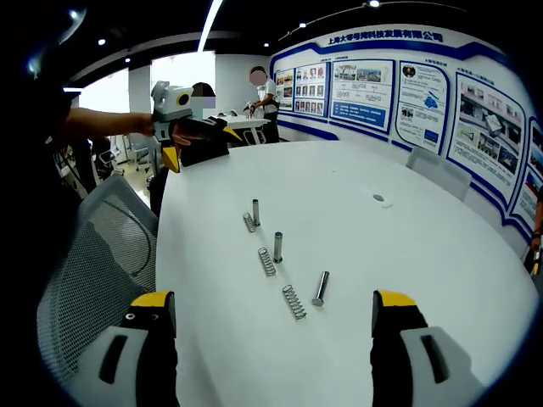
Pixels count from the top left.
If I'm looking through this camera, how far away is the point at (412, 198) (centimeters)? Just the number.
50.1
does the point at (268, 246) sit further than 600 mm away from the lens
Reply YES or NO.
NO
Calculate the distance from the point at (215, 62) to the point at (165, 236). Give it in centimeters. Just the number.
485.9
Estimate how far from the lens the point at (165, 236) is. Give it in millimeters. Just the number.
327
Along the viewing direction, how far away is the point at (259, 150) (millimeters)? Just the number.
857
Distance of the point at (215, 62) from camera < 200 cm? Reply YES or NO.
NO
